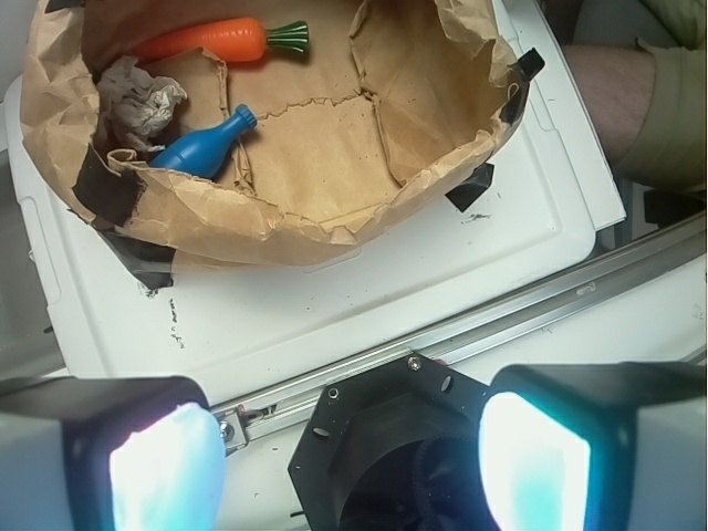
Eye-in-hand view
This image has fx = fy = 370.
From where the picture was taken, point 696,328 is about 28.8 cm away.
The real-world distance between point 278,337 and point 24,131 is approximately 19.2 cm.
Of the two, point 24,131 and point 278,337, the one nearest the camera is point 24,131.
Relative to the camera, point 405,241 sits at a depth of 27.6 cm.
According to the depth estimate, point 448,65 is 27.1 cm from the camera.
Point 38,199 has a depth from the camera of 26.1 cm.
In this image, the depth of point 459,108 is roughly 27.0 cm.
